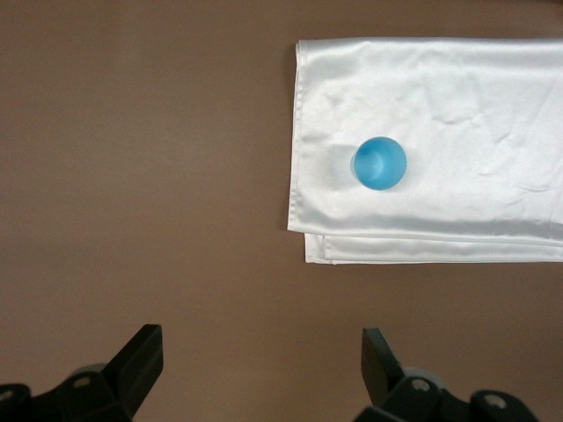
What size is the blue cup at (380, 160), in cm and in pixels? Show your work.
Physical span ≈ 7.2 cm
Endpoints: (380, 137), (380, 189)
Span in pixels = 189 - 137 = 52 px
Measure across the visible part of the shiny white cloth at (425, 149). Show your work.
Physical span ≈ 35.6 cm
Endpoints: (425, 39), (425, 261)
Span in pixels = 261 - 39 = 222 px
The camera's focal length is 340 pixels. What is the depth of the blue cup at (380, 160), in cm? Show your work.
Distance = focal length × physical span / span in pixels = 340 × 7.2 / 52 = 47.1 cm
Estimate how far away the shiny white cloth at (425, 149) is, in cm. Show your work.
Distance = focal length × physical span / span in pixels = 340 × 35.6 / 222 = 54.5 cm
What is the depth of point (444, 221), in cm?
56.1
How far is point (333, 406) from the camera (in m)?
0.61
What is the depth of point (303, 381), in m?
0.60
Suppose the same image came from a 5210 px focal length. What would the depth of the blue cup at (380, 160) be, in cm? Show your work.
Distance = focal length × physical span / span in pixels = 5210 × 7.2 / 52 = 721.4 cm
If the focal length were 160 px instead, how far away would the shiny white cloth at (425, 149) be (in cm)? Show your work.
Distance = focal length × physical span / span in pixels = 160 × 35.6 / 222 = 25.7 cm
